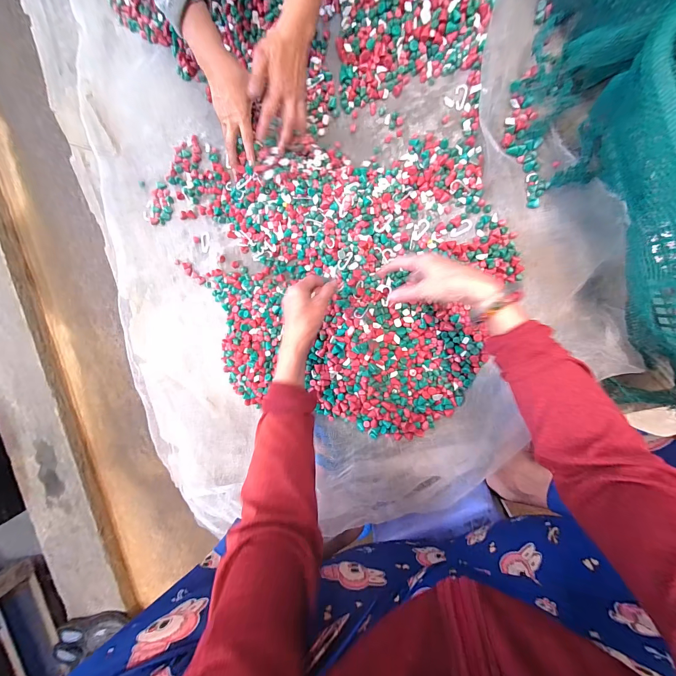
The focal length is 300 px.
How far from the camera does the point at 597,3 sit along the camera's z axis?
0.409 meters

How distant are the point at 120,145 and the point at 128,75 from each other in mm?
121

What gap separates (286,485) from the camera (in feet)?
1.078

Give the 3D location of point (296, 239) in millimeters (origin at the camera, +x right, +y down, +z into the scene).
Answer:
(-74, -176, 540)

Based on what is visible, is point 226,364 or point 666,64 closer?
point 666,64

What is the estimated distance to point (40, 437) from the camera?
75.2 centimetres

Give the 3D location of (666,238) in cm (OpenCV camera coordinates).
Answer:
(38.5, -11.6, 35.3)

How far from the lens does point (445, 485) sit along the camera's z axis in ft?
1.630

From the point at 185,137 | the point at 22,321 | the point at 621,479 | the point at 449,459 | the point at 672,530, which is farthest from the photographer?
the point at 22,321

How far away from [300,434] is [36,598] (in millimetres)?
1103

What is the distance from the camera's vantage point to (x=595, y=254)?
44.5cm

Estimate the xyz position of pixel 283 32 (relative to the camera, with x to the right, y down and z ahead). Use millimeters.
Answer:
(-74, -419, 412)

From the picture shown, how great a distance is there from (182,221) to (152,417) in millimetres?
382

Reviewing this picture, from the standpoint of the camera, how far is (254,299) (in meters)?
0.563

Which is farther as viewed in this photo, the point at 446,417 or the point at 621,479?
the point at 446,417

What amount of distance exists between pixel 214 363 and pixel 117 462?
0.488m

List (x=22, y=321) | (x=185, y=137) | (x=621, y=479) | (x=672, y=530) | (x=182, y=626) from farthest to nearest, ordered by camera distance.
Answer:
(x=22, y=321)
(x=185, y=137)
(x=182, y=626)
(x=621, y=479)
(x=672, y=530)

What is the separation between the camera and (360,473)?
0.493 m

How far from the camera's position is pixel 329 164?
20.45 inches

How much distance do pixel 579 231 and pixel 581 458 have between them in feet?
1.169

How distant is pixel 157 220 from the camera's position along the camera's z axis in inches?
22.96

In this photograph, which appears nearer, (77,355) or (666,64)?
(666,64)

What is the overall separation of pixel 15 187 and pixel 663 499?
1.313 meters
